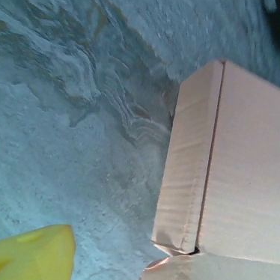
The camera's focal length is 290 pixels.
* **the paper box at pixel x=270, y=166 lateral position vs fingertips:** Right: 5 cm.
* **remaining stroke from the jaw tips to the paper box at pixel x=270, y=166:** 7 cm.
